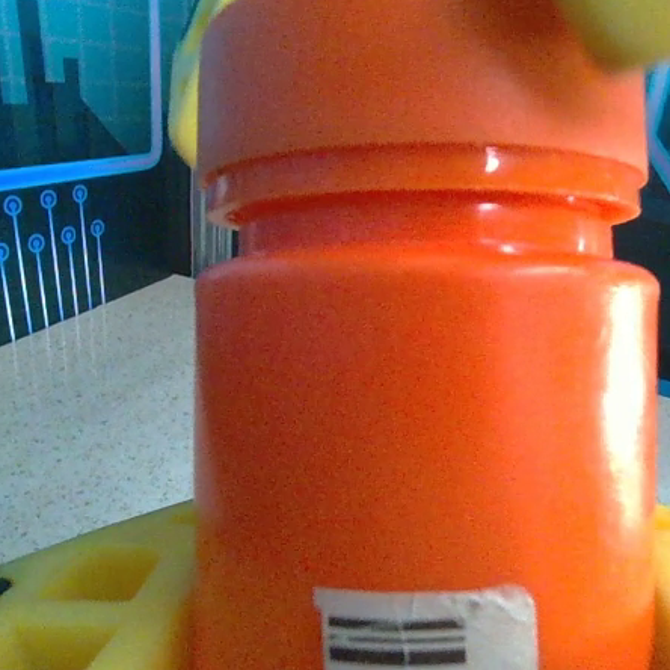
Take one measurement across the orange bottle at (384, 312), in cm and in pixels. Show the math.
Real size: about 4.2 cm
Endpoints: (198, 310), (655, 317)
Size in pixels = sqrt((655 - 198)^2 + (317 - 310)^2) = 457 px
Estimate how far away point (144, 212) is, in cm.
67.4
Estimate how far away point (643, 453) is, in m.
0.05
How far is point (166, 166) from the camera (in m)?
0.69
